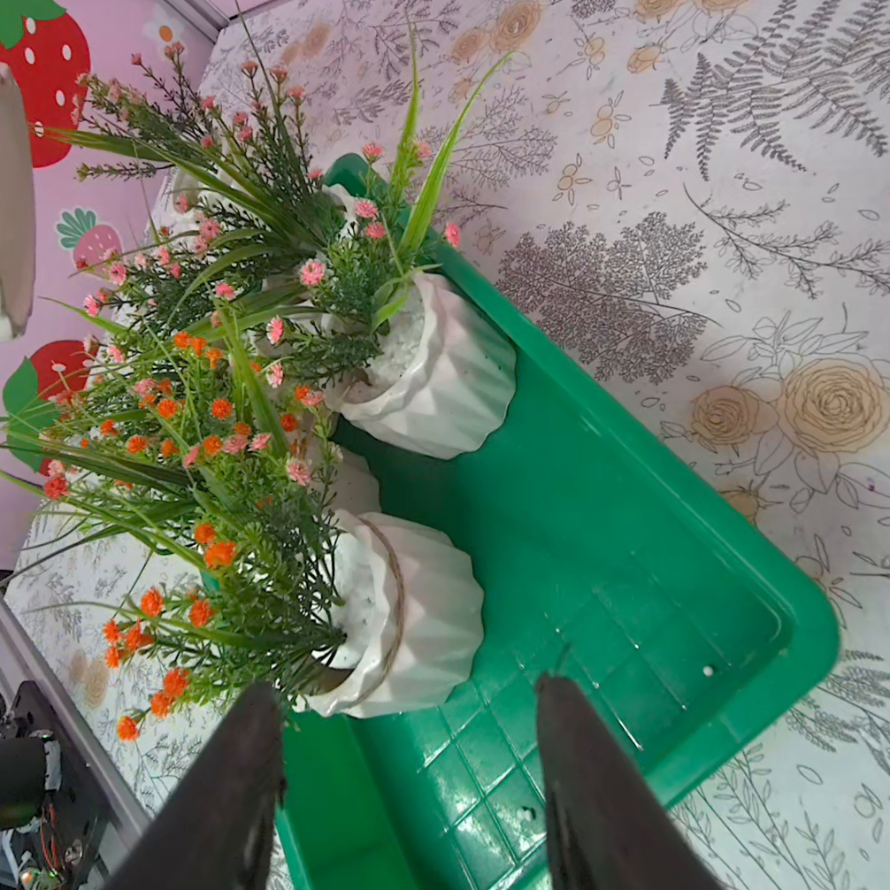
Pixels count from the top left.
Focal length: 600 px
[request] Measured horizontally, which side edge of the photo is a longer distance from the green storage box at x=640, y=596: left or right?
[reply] left
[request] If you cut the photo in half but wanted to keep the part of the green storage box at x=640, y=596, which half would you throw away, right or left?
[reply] left
